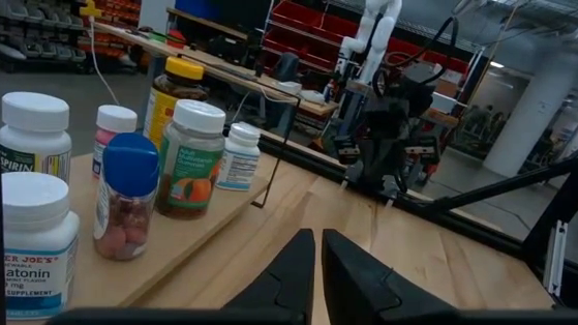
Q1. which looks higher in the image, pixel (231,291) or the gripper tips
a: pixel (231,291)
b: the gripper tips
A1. b

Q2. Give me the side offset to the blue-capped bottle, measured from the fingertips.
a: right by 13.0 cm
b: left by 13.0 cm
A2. b

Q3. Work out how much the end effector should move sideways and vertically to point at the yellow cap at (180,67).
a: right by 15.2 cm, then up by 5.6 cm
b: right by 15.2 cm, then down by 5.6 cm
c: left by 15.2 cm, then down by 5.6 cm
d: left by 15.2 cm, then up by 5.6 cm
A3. d

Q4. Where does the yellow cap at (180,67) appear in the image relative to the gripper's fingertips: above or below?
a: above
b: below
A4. a

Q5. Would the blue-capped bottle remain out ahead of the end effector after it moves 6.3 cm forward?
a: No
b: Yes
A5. b

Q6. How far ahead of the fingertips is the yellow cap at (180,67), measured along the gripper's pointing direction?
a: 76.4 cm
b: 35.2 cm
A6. b

